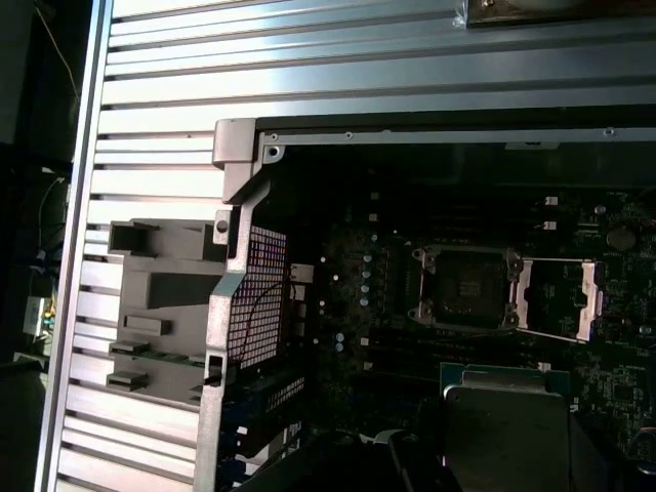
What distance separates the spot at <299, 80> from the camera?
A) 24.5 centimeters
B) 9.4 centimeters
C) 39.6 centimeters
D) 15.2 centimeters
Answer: C)
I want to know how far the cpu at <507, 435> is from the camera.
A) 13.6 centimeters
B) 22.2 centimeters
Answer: A)
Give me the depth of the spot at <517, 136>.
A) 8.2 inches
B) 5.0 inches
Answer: A)
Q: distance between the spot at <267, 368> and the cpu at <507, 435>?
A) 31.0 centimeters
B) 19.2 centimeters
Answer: B)
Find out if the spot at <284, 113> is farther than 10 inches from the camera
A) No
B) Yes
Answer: B)
